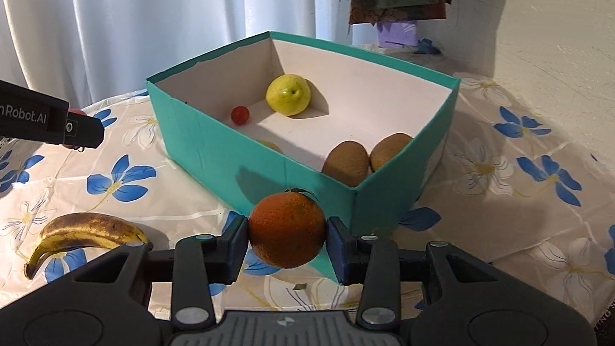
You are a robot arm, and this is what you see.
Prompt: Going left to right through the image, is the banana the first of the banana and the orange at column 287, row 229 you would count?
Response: yes

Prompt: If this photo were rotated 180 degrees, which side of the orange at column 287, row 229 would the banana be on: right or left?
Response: right

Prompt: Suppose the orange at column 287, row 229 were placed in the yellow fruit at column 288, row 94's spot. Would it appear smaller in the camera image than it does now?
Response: yes

